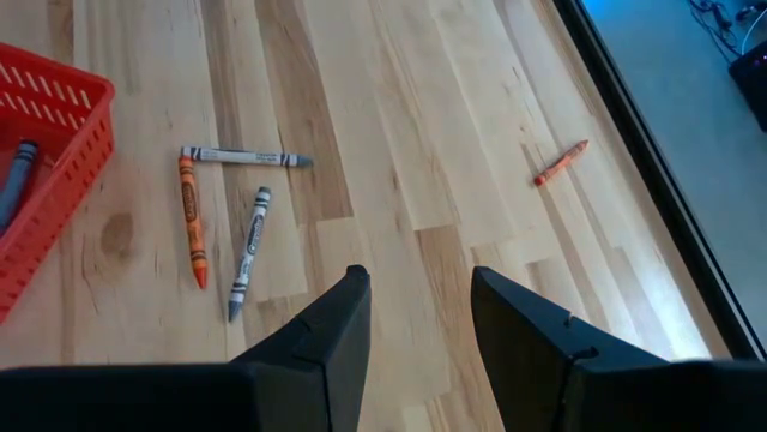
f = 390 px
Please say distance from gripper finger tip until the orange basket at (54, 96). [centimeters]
25.8
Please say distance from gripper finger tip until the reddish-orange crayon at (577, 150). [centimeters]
34.0
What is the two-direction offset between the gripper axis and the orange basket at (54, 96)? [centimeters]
21.1 to the left / 4.2 up
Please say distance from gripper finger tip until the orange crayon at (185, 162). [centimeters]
22.3
